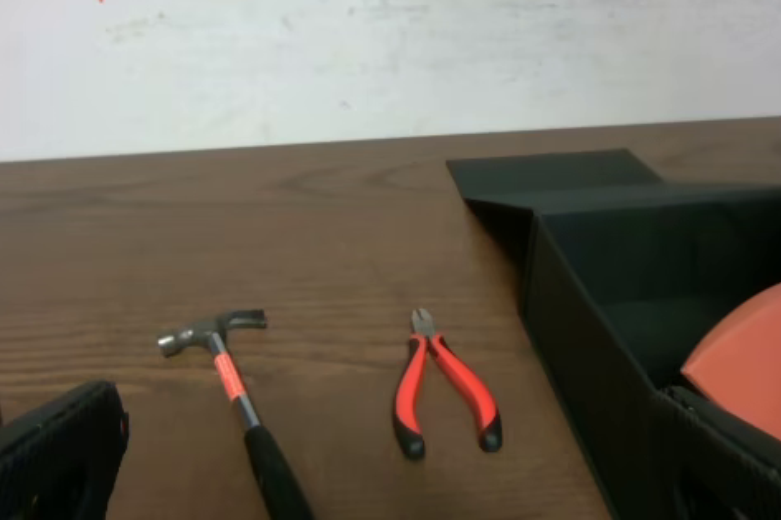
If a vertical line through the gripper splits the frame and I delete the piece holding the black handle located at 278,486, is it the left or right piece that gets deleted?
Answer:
left
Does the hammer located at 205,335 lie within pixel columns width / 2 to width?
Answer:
no
